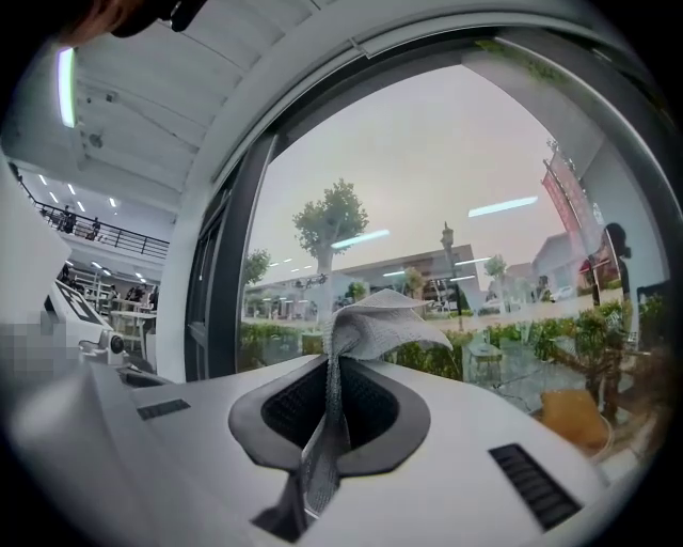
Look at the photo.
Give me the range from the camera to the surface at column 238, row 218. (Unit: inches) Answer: 27.6 inches
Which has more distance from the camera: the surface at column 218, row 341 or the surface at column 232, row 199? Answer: the surface at column 232, row 199
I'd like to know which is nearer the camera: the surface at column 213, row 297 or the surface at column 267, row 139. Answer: the surface at column 213, row 297
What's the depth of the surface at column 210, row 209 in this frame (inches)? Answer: 44.2 inches
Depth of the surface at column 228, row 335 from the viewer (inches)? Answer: 23.2 inches
